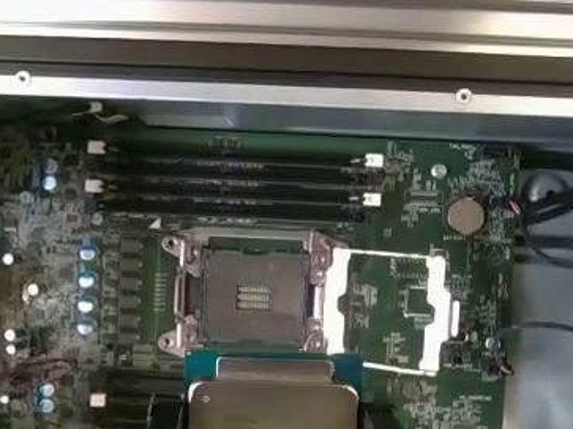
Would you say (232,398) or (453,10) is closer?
(232,398)

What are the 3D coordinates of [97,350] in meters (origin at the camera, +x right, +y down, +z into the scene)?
(-0.106, 0.076, 0.339)

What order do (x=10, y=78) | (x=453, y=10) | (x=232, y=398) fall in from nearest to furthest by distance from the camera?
1. (x=232, y=398)
2. (x=10, y=78)
3. (x=453, y=10)

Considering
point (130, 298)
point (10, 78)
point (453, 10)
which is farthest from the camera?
point (453, 10)

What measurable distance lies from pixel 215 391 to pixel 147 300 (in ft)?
0.652

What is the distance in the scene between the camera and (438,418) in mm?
358

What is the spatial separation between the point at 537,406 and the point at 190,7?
0.310 metres

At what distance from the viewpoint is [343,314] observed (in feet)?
1.125

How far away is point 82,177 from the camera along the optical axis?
0.338 metres

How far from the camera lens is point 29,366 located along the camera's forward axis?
0.333 meters

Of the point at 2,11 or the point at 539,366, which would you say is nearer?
the point at 2,11

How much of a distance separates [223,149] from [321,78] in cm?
15.3

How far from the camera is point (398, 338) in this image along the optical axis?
35.4 centimetres

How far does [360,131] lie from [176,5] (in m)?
0.132

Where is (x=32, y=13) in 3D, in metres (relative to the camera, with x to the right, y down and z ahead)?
(-0.148, -0.118, 0.354)

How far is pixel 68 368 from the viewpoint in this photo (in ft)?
1.104

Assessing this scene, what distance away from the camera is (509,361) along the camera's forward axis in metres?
0.376

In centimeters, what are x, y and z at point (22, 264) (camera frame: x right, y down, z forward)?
(-14.7, 2.8, 33.5)

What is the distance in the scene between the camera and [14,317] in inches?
13.10

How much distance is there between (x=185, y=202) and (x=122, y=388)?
0.109 m

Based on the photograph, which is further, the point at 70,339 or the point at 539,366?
the point at 539,366

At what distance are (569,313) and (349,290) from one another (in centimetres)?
13.4

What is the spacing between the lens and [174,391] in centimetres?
33.8
